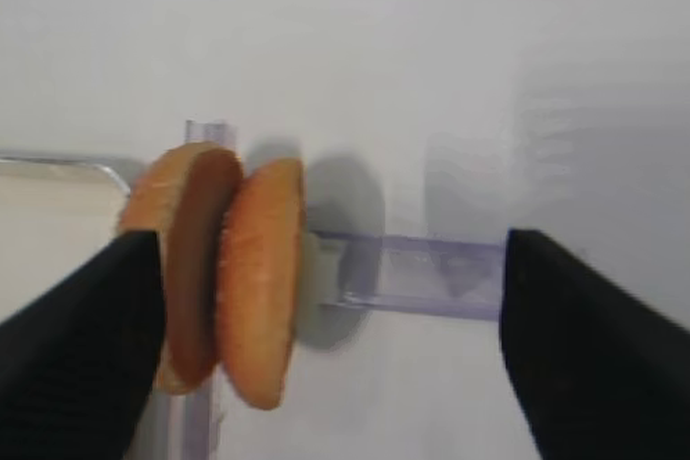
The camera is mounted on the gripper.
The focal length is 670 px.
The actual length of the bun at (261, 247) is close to 3.3 inches.
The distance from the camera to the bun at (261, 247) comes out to 8.9 inches.
